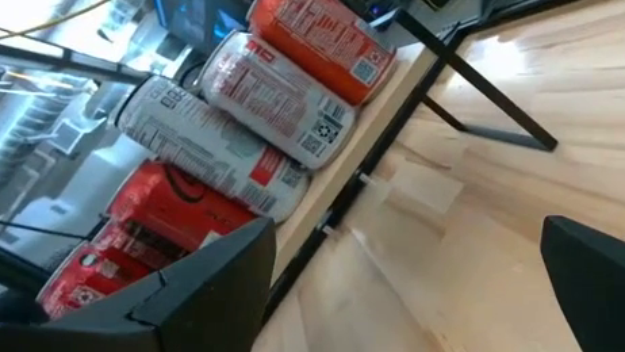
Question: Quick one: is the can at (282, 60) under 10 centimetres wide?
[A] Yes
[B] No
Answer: [A] Yes

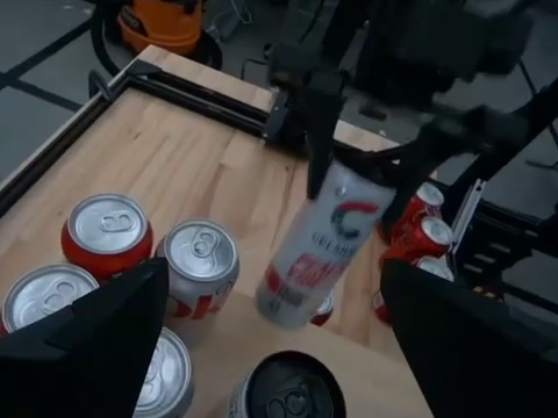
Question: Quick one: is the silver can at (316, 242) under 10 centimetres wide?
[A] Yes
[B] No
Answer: [A] Yes

